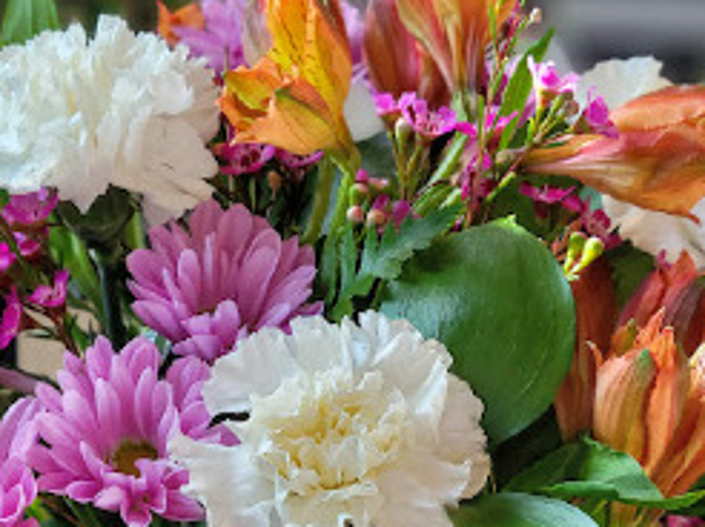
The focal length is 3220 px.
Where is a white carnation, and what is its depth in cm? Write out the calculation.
Pixel: (336, 451)
Opposite edges: (207, 514), (468, 388)
Span in pixels = sqrt((468 - 207)^2 + (514 - 388)^2) = 290 px
True span ≈ 6.2 cm
Depth = focal length * true span / span in pixels = 3220 * 6.2 / 290 = 68.8 cm
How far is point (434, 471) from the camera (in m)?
0.696
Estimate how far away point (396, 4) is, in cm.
76.0
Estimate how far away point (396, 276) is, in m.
0.722
